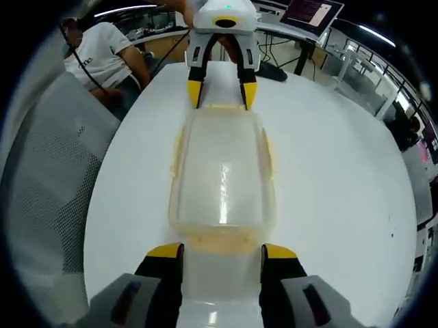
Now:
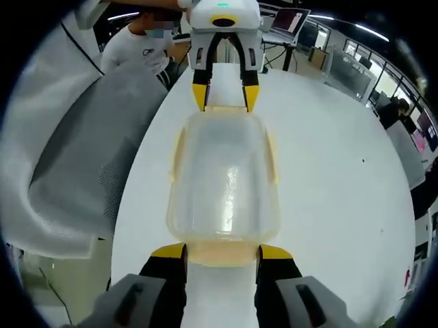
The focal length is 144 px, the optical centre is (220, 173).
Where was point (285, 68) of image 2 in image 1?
[297, 71]
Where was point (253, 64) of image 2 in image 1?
moved
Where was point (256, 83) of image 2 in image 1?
moved
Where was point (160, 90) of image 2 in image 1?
[103, 128]
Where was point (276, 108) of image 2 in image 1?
[310, 178]
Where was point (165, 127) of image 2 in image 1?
[106, 233]
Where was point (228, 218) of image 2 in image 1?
moved
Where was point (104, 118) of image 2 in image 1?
out of view
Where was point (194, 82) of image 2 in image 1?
moved
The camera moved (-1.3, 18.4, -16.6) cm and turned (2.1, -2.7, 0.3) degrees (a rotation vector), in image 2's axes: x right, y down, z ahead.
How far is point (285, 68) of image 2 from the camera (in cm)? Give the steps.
Same point in image 1: (297, 71)
Lens distortion: too large to triangulate
Depth by eye: about 66.4 cm
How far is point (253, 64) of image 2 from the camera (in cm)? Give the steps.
Same point in image 1: it moved, so can't triangulate
Depth by eye: about 15.2 cm
